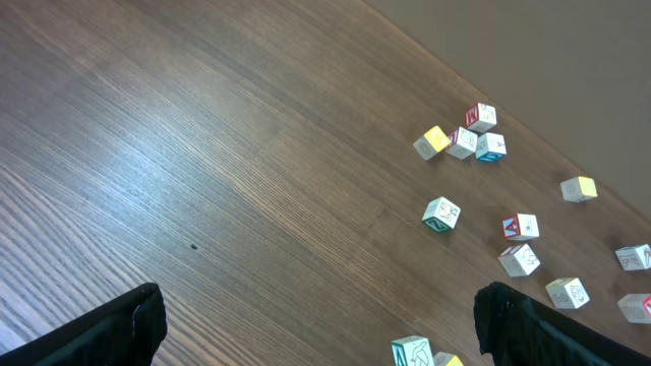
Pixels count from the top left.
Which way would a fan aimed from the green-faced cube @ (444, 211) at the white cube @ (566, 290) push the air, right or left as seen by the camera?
right
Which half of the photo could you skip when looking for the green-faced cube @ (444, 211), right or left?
left
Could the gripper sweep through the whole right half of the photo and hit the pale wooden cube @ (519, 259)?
yes
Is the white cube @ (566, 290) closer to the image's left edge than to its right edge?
no
